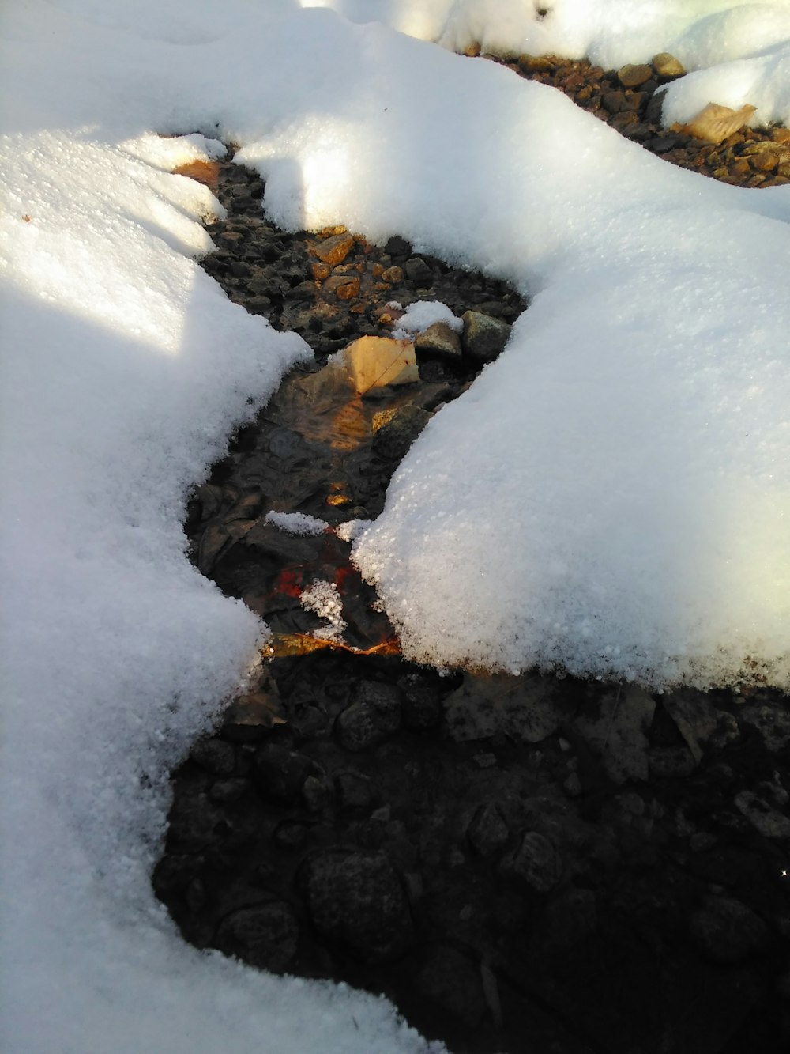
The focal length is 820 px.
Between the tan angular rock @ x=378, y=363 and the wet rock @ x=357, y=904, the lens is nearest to the wet rock.
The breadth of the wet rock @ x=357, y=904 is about 8.8 cm.
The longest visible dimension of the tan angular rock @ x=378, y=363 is 9.2 cm.
